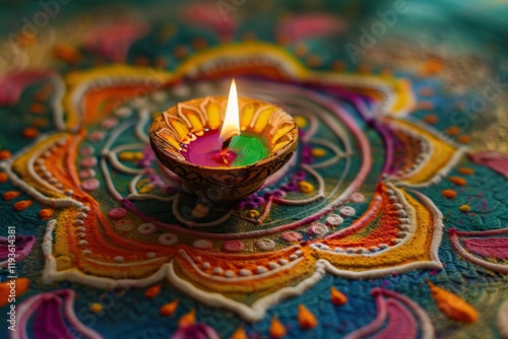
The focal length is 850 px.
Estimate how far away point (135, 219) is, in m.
0.41
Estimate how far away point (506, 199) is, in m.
0.42
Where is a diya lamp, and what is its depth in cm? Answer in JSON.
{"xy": [224, 144], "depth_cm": 40.4}
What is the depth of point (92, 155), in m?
0.45
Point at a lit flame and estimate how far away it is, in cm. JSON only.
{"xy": [231, 116], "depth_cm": 40.9}
